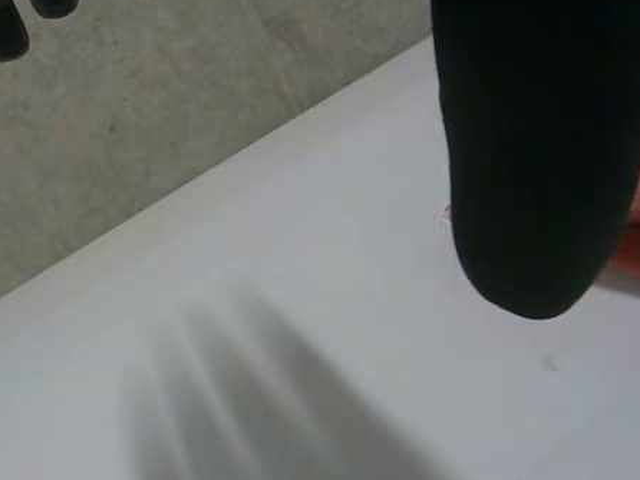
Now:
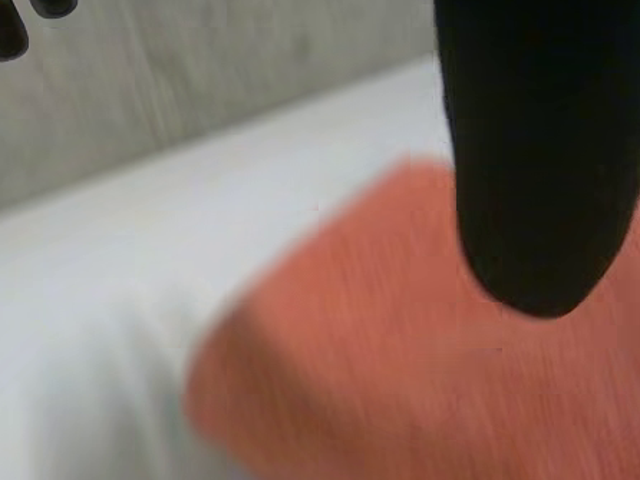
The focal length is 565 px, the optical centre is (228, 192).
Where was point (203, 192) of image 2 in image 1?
[357, 129]
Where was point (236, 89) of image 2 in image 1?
[351, 39]
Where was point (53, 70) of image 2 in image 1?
[179, 53]
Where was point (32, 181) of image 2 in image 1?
[177, 164]
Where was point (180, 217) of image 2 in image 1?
[344, 152]
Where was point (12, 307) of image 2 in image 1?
[209, 260]
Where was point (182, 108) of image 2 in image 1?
[304, 67]
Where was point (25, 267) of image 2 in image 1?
[203, 230]
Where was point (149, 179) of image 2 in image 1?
[292, 137]
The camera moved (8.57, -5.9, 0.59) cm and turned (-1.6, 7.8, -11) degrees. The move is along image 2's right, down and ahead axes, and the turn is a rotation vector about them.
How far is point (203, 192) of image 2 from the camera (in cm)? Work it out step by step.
Match in image 1: (357, 129)
Lens distortion: small
With the camera's turn undone = (357, 129) rotated by (1.6, -7.8, 11) degrees = (290, 133)
Disparity in x = 290 − 203 = 87 px
Pixels from centre = 290 − 228 = 62 px
Depth = (focal length × move right − pixels from centre × move ahead) ÷ disparity = (565 × 8.57 − 62 × 0.59) ÷ 87 = (4842.05 − 36.58) ÷ 87 = 4805.47 ÷ 87 = 55.2 cm
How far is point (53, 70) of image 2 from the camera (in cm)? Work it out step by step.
Match in image 1: (179, 53)
Lens distortion: small
With the camera's turn undone = (179, 53) rotated by (1.6, -7.8, 11) degrees = (130, 19)
Disparity in x = 130 − 53 = 77 px
Pixels from centre = 130 − 228 = -98 px
Depth = (focal length × move right − pixels from centre × move ahead) ÷ disparity = (565 × 8.57 − (-98) × 0.59) ÷ 77 = (4842.05 − (-57.82)) ÷ 77 = 4899.87 ÷ 77 = 63.6 cm
